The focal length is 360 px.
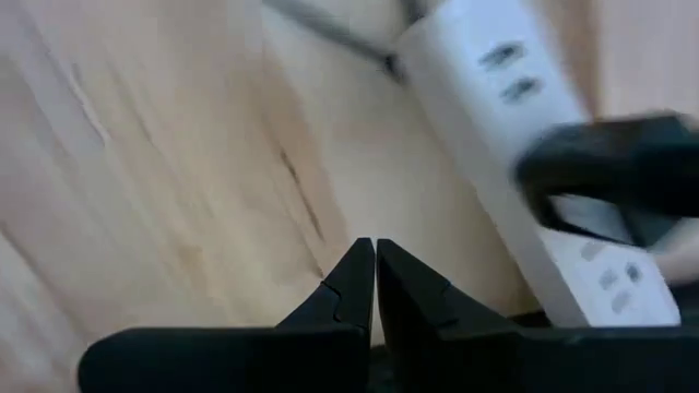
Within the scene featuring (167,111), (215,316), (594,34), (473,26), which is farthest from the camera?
(215,316)

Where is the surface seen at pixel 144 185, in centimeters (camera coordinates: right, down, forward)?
(-11.1, -0.5, 19.2)

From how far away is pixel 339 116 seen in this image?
6.83 inches

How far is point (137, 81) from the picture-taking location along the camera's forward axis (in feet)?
0.563

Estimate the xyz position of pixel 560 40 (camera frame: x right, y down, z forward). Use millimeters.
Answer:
(94, -68, 156)

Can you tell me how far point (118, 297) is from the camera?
223 millimetres

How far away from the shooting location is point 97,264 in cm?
21.4

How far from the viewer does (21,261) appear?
216 millimetres

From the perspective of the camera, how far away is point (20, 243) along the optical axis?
211mm

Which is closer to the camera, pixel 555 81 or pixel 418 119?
pixel 555 81

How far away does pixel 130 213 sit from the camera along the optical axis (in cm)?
19.9

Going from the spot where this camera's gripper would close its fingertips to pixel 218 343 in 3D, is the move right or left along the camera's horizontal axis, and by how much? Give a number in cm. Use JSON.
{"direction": "left", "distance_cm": 2.3}

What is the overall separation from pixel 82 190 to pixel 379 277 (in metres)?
0.189

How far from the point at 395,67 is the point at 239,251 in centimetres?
13.2

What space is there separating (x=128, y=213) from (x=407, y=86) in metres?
0.168

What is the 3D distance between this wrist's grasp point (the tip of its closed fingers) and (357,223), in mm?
86

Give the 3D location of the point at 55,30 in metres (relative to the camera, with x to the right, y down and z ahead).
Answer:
(-0.137, -0.077, 0.164)

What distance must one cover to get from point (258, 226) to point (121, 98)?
0.093m

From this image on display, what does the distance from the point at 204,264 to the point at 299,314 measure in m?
0.167

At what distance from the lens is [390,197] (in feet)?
0.617

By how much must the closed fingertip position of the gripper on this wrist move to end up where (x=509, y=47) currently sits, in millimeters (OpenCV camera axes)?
(45, -70, 13)

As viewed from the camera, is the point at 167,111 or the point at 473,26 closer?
the point at 473,26

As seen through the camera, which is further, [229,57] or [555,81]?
[229,57]

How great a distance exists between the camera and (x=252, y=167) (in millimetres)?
186

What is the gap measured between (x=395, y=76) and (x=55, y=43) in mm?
162

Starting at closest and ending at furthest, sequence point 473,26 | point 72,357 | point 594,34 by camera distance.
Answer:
point 473,26, point 594,34, point 72,357

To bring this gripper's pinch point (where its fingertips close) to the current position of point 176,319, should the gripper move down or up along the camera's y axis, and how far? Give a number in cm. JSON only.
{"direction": "down", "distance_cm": 6.2}
